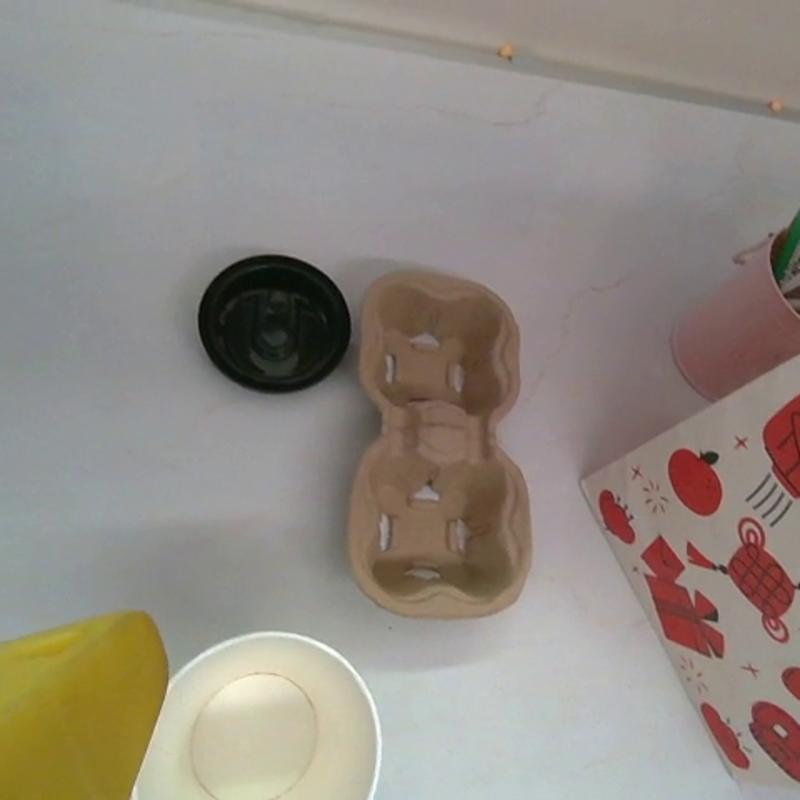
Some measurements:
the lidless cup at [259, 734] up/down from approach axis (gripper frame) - 22.2 centimetres down
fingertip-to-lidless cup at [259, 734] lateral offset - 11.4 centimetres to the left
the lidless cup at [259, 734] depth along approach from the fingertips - 15.2 centimetres
